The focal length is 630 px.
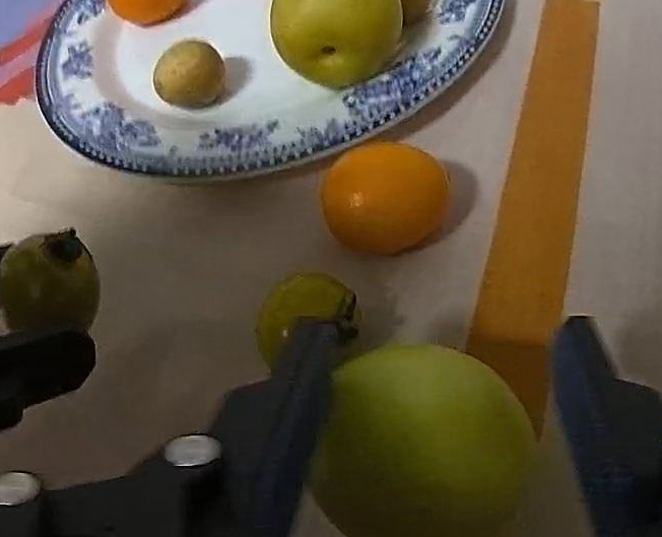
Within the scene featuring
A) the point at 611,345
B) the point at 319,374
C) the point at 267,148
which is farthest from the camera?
the point at 267,148

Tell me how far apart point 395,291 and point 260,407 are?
91mm

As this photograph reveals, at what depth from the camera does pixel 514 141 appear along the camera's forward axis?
0.206 meters

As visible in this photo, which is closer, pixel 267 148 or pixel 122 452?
pixel 122 452

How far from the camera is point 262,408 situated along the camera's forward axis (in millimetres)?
101

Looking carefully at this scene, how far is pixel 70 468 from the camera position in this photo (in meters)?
0.173

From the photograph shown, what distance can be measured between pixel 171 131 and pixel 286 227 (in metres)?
0.064

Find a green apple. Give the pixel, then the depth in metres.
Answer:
(424, 447), 0.109 metres

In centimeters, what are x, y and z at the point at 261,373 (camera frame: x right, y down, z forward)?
(-2.0, 3.0, 17.9)

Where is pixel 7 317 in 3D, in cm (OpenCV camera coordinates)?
(-8.0, 1.5, 14.1)

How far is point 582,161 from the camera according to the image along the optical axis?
7.76 inches

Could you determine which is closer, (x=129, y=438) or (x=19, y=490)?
(x=19, y=490)

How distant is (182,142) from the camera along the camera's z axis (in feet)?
0.722

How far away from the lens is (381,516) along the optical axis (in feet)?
0.366

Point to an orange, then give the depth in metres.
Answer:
(385, 198), 0.174 metres

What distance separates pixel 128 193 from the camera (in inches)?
8.83

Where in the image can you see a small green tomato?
[305,304]

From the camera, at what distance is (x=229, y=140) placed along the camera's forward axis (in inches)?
8.53

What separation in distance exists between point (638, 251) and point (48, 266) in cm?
16.5

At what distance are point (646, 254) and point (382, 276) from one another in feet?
0.268
